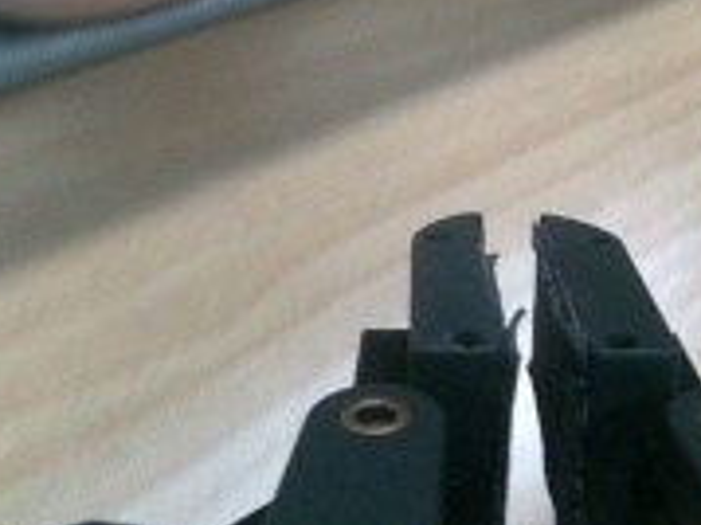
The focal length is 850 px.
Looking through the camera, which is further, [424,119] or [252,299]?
[424,119]

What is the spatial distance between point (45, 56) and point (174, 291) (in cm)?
6.5

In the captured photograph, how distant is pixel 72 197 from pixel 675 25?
16.1cm

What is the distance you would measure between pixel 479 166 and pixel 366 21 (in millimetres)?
53

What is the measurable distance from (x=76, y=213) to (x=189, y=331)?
0.036 meters

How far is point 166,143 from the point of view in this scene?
19.2cm

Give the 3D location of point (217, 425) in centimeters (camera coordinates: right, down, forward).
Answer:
(-2.3, 2.9, 15.5)

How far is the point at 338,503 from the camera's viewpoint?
0.063 metres

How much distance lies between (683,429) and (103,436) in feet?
0.366

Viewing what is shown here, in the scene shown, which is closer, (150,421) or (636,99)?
(150,421)

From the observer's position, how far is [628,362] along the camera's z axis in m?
0.075

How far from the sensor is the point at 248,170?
189 millimetres

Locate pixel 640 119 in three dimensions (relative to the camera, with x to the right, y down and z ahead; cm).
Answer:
(7.2, -3.6, 20.6)

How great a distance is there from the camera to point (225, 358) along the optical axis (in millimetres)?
163

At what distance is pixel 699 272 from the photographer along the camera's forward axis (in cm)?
18.0

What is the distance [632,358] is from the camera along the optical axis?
0.075 meters

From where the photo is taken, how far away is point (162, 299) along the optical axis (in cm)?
16.9

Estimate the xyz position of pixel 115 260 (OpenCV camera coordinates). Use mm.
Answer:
(-45, 0, 174)

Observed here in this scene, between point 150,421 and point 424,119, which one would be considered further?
point 424,119

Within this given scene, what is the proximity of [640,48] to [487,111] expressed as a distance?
5.2 cm

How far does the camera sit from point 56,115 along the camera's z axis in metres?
0.195
